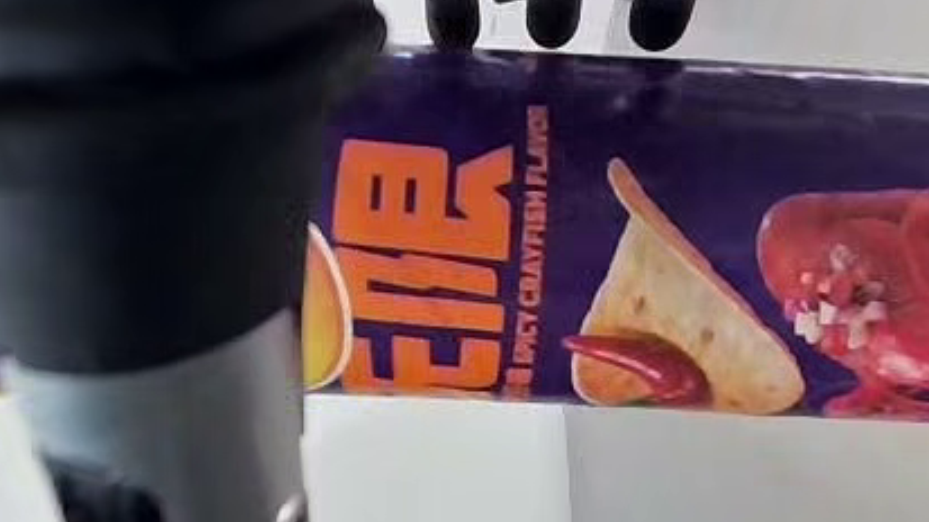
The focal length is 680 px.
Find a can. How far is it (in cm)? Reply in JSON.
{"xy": [597, 230], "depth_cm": 12.5}
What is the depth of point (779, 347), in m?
0.130
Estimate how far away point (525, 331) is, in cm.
12.7
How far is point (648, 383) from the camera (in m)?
0.132
